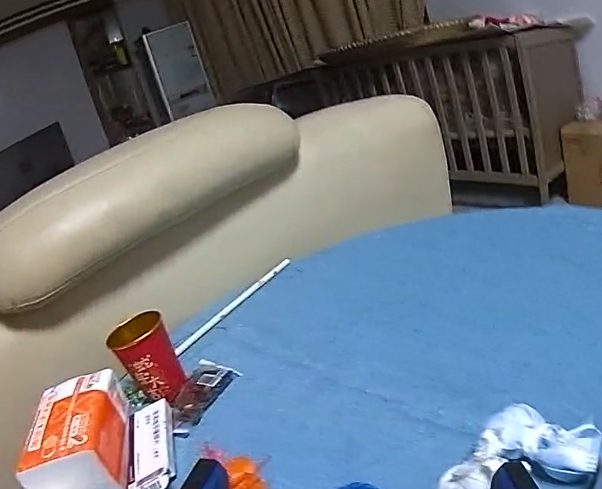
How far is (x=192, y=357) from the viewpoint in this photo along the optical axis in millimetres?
565

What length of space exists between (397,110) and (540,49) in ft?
4.377

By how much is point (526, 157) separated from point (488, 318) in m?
1.725

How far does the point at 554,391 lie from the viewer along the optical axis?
12.84 inches

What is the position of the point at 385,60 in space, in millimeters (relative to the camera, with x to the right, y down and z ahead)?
(377, -895, 2191)

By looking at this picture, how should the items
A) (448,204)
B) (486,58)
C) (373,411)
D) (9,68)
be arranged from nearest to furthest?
(373,411)
(448,204)
(486,58)
(9,68)

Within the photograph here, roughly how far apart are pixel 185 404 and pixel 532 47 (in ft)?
6.363

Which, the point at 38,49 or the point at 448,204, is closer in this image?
the point at 448,204

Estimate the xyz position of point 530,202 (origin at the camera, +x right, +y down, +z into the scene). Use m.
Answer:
(1.017, -0.221, 2.004)

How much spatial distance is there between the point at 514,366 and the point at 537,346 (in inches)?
1.34

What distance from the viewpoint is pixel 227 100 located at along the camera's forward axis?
4361 millimetres

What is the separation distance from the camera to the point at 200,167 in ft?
2.110

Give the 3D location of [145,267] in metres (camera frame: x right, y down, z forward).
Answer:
(-0.209, 0.025, 0.628)

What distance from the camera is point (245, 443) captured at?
39.3 cm

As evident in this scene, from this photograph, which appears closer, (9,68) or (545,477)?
(545,477)

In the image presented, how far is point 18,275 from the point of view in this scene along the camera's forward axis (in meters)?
0.512

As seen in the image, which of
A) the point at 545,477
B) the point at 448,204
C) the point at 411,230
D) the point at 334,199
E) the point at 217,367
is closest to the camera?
the point at 545,477

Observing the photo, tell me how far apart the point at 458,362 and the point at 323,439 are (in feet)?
0.449

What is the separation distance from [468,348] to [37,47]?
182.00 inches

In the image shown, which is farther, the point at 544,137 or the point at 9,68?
the point at 9,68

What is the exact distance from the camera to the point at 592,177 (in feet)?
6.172

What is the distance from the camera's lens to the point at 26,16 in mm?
3485

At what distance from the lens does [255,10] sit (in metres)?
3.542
